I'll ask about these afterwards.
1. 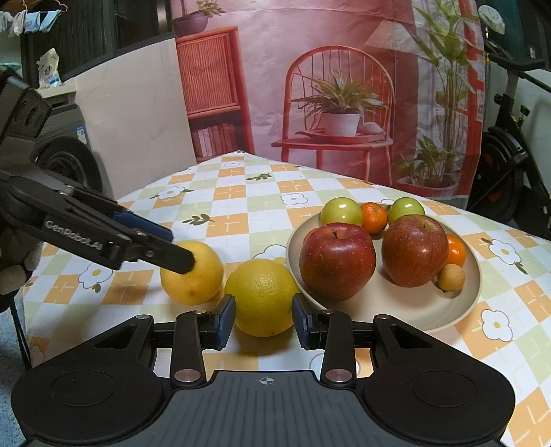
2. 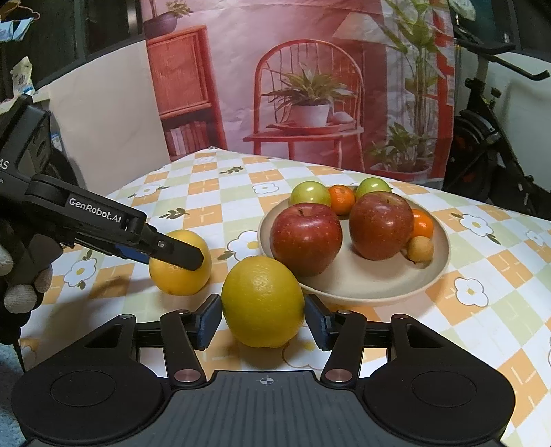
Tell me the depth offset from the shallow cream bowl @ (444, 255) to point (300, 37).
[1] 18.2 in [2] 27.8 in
1
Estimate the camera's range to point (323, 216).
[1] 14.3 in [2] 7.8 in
2
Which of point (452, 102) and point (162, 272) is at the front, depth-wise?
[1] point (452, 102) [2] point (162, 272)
2
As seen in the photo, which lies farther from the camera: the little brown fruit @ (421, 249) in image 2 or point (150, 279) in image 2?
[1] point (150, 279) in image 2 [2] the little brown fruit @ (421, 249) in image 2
1
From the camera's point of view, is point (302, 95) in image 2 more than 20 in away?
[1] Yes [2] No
1
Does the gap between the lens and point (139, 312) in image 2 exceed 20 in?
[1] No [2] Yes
1
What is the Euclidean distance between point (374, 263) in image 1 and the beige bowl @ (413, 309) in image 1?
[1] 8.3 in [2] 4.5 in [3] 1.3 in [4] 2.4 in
4
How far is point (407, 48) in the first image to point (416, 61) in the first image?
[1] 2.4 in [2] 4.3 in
1
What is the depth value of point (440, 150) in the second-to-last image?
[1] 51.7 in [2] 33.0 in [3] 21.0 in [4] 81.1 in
2
